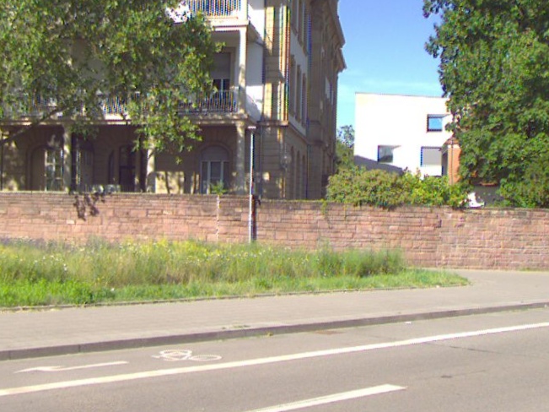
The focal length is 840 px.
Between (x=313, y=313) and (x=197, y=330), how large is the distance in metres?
3.17

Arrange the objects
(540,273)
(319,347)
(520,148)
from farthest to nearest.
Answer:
(520,148)
(540,273)
(319,347)

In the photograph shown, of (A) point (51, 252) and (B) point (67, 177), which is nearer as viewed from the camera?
(A) point (51, 252)

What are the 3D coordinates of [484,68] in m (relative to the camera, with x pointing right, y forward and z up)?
(9.76, 41.41, 6.21)

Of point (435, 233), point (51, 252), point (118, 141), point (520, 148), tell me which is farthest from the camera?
point (118, 141)

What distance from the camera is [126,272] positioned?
16.7 metres

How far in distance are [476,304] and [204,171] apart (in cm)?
2759

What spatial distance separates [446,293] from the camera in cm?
1920

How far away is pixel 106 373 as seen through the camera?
28.5 ft

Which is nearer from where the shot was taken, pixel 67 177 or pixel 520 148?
pixel 520 148

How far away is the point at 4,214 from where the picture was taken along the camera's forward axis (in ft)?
102

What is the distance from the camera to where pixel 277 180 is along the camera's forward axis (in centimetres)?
4264

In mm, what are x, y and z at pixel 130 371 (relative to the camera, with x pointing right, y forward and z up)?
(-1551, 8817, -1705)

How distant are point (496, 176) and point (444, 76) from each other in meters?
18.2

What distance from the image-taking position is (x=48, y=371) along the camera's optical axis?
8.74 meters

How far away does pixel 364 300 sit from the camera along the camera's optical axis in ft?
55.8

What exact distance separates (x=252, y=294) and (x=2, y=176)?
31.7m

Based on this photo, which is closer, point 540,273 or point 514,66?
point 540,273

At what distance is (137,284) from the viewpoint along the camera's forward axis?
15926 mm

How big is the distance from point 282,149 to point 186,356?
33.0 m

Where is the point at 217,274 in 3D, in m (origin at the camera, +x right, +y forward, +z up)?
(-1.28, 18.62, -1.47)

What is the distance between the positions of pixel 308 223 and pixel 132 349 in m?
20.1

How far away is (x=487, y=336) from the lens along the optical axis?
13.0 m
